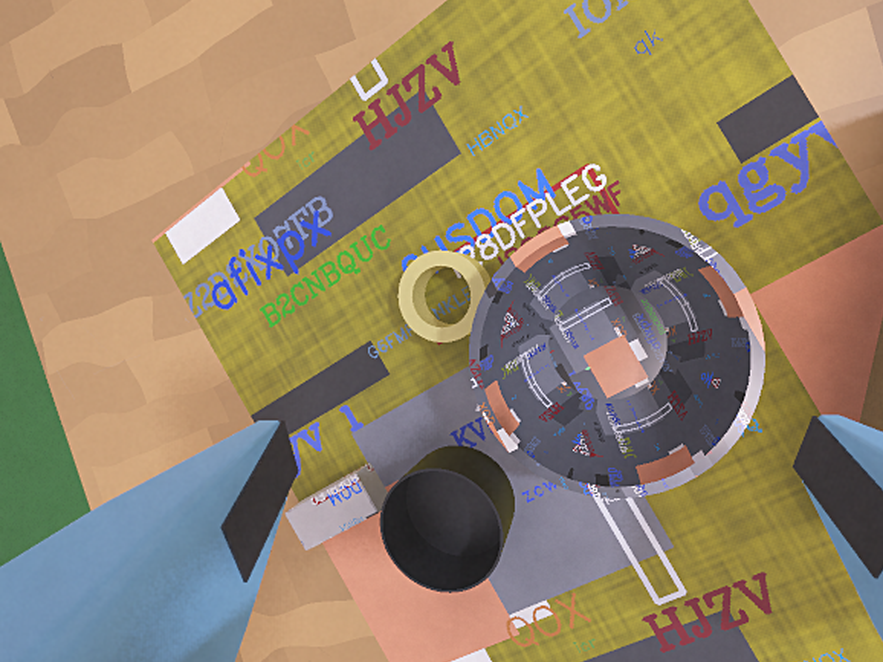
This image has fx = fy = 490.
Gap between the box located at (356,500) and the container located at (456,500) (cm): 1.0
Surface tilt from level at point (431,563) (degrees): 89
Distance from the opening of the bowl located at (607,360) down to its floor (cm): 5.3
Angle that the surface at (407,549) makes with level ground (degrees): 89
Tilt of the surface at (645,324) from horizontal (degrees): 0
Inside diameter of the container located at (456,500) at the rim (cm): 6.3
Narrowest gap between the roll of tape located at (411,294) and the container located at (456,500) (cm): 6.1
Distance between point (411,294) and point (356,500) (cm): 12.2
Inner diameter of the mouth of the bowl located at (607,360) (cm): 10.8
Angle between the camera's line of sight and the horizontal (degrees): 70
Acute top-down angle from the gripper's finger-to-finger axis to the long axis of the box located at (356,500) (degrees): 31
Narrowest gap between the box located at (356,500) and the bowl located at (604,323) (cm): 10.2
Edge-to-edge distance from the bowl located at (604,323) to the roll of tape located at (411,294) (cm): 1.5
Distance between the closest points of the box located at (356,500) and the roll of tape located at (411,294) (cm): 8.9
